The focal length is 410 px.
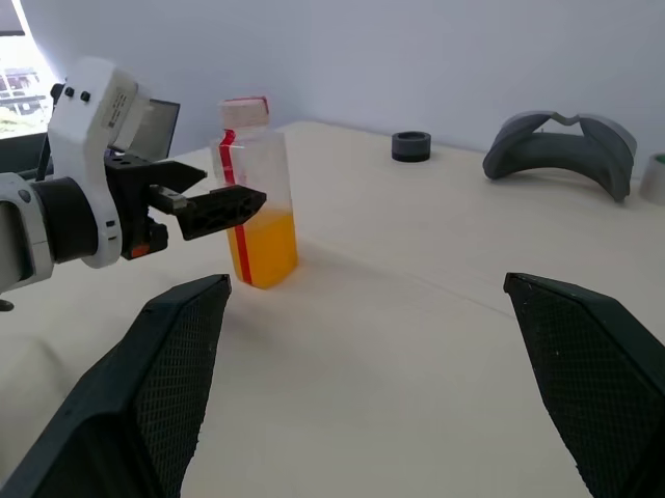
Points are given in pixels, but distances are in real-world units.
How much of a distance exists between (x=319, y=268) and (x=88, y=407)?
336 mm

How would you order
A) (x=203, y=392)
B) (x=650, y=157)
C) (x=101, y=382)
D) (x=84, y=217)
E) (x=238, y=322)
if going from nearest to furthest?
(x=101, y=382), (x=203, y=392), (x=84, y=217), (x=238, y=322), (x=650, y=157)

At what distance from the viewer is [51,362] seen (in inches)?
12.03

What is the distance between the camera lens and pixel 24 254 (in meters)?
0.211

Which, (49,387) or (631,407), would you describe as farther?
(49,387)

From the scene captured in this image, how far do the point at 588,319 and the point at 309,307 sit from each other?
0.920 ft

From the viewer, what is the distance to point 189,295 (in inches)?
3.17

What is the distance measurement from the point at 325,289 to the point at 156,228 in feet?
0.497

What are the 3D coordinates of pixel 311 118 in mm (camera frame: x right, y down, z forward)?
(-30, -271, 851)

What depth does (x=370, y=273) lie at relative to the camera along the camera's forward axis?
0.378 meters

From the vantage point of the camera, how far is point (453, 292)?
0.344 m

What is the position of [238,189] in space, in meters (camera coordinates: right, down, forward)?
(-0.061, -0.042, 0.287)

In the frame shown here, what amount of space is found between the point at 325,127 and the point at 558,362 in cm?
79.7

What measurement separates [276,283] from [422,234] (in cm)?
16.5

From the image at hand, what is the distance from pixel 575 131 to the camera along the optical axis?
500mm

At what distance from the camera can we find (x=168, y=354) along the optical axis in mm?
67

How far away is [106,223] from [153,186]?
3.9cm

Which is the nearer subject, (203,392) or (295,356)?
(203,392)

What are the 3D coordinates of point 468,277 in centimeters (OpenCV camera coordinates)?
(12.6, 2.6, 36.0)

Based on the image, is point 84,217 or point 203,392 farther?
point 84,217

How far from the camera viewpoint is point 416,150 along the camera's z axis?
24.15 inches

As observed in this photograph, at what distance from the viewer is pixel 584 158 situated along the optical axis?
0.473 m

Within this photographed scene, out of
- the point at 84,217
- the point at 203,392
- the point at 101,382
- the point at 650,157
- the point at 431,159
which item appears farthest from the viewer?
the point at 431,159
